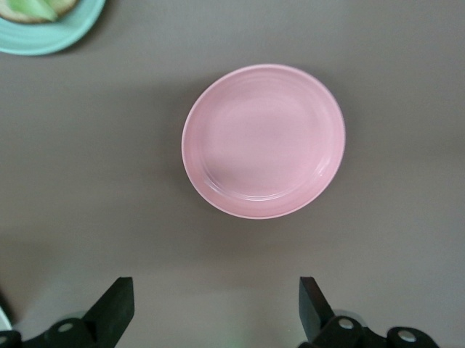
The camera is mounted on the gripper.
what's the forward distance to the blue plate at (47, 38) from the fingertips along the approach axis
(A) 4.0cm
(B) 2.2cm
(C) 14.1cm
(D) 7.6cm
C
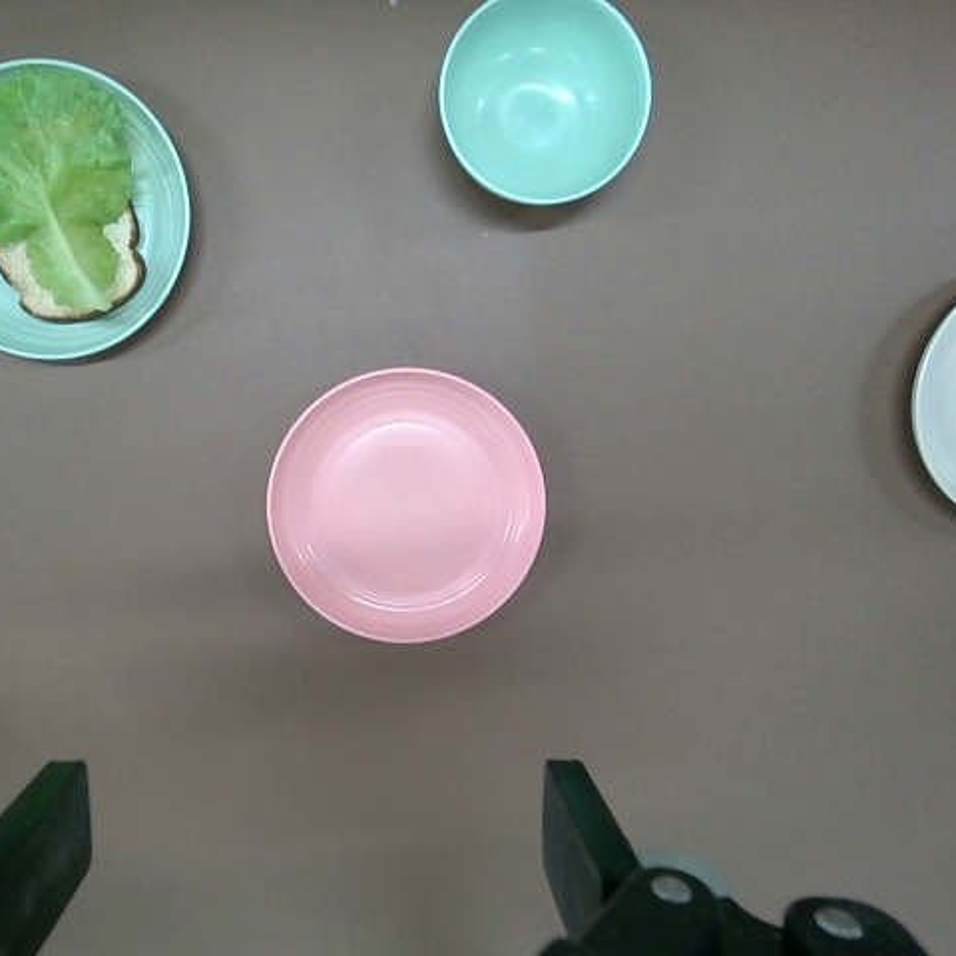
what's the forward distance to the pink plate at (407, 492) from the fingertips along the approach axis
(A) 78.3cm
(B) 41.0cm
B
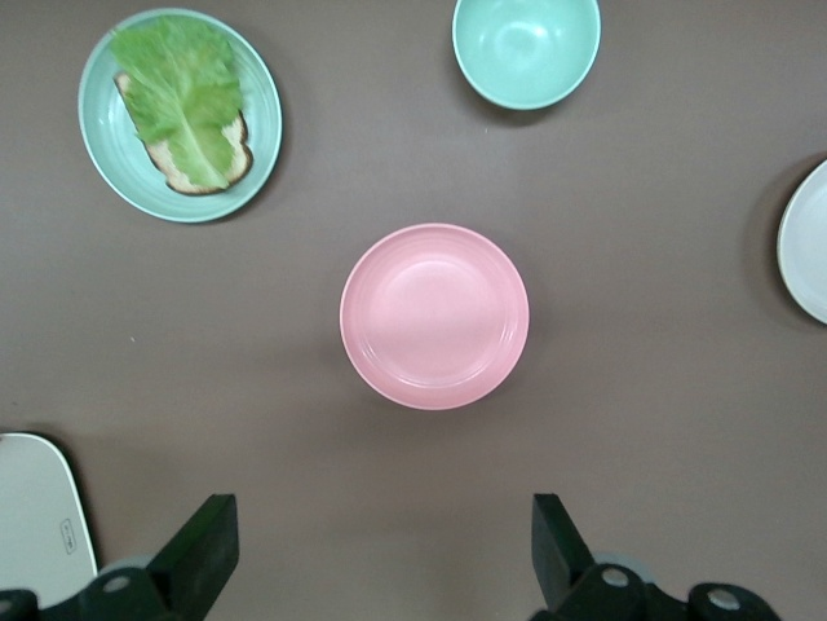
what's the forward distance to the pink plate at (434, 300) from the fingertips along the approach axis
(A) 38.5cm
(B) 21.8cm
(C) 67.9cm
A
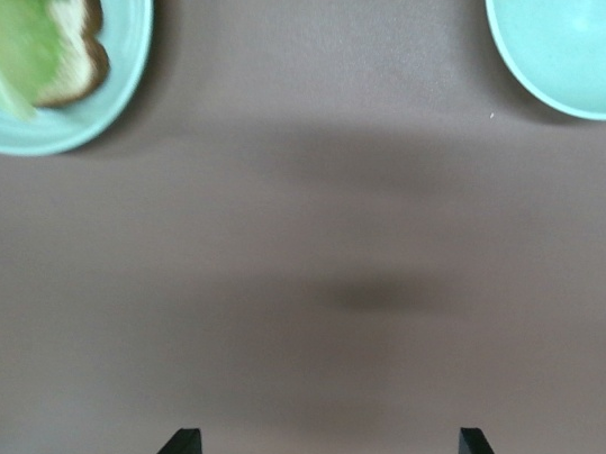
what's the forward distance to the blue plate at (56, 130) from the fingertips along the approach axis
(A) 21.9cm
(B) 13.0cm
B
